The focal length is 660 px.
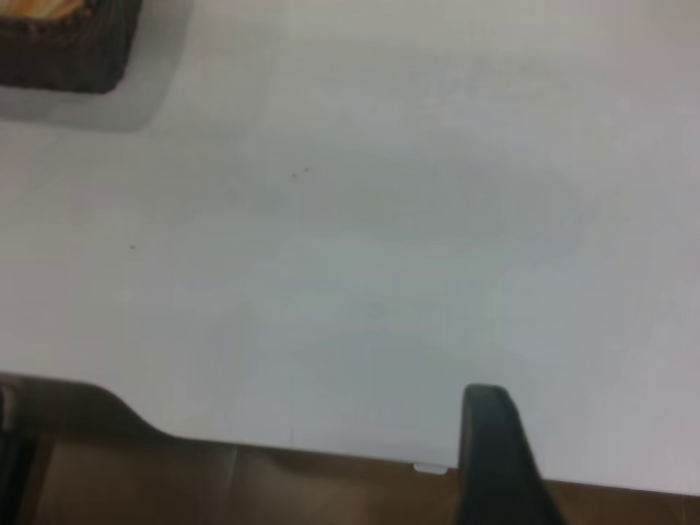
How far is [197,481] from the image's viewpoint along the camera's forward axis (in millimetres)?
386

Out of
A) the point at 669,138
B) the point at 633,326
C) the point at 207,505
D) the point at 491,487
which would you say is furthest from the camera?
the point at 669,138

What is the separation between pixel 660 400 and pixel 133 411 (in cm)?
31.5

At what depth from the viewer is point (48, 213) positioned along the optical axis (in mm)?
431

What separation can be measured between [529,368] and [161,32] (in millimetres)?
338

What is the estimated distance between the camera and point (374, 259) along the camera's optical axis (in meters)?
0.427

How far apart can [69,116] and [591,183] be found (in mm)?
352

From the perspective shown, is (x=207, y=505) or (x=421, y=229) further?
(x=421, y=229)

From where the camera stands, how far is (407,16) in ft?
1.578

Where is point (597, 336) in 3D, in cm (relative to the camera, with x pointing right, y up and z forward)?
(15.8, -4.2, 41.6)

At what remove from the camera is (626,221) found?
0.439 metres

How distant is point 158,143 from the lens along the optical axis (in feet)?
1.467

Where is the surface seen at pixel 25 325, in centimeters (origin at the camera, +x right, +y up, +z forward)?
(-19.4, -3.5, 40.9)

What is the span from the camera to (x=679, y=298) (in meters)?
0.425

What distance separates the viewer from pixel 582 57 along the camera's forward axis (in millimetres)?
474

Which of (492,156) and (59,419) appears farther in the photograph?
(492,156)

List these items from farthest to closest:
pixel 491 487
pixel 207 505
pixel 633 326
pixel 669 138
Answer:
pixel 669 138
pixel 633 326
pixel 207 505
pixel 491 487

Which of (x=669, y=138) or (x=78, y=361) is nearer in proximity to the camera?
(x=78, y=361)

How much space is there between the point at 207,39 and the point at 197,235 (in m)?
0.146

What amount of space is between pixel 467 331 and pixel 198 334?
0.167m

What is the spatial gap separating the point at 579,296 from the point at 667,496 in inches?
4.97

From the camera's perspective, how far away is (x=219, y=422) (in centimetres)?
39.4

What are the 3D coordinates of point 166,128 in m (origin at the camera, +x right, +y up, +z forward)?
(-0.119, 0.094, 0.451)
